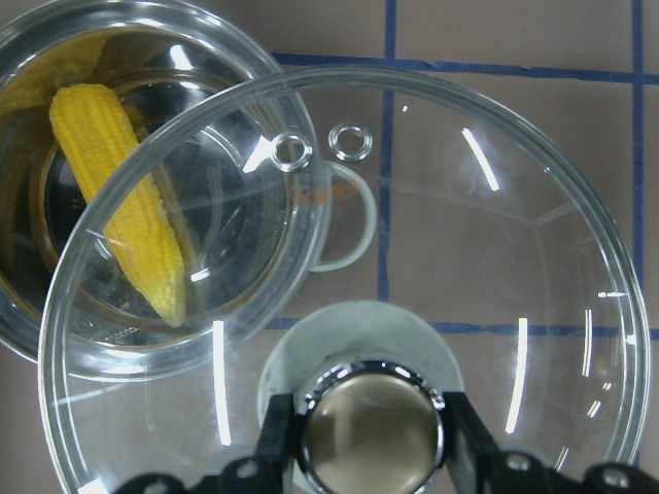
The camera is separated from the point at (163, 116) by 15.0 inches.
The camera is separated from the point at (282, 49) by 17.0 inches.
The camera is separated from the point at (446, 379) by 6.3 inches.
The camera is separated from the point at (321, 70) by 7.3 inches.
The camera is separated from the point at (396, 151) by 17.1 inches.
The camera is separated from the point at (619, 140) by 17.5 inches.
